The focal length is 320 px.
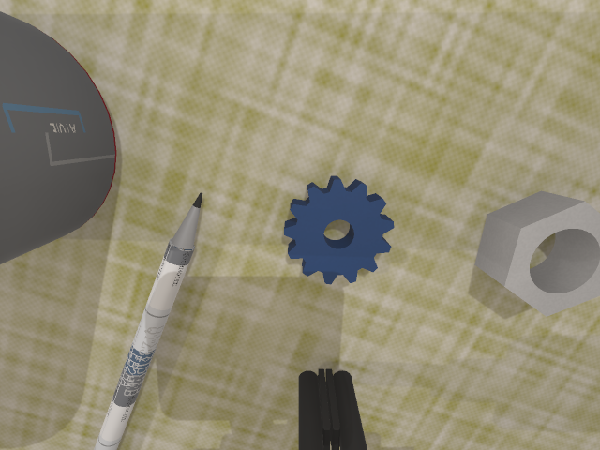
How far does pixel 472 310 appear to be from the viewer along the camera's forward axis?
0.388ft

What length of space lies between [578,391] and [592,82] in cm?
11.8

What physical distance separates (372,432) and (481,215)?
9.9cm

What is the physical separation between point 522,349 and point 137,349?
143 millimetres

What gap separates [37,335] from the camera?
11.8 centimetres

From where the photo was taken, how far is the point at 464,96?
97 mm

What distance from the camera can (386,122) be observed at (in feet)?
0.326

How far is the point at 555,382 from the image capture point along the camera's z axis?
5.04 inches

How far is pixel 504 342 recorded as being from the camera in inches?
4.82

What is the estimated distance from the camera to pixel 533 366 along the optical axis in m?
0.126

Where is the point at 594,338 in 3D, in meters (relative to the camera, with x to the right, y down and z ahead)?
(0.113, 0.044, 0.123)

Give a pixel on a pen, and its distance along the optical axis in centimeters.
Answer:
(150, 329), 10.9 centimeters

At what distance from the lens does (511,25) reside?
9.2 centimetres

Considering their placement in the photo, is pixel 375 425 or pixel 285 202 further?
pixel 375 425

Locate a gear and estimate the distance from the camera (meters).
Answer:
(345, 247), 0.101 meters

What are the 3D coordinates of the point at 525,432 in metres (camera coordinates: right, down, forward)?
(0.095, 0.088, 0.135)

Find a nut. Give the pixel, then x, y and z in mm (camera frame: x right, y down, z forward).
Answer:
(564, 262), at (88, 12, 106)

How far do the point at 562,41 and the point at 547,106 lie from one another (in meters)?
0.018

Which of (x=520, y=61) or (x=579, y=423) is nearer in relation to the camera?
(x=520, y=61)
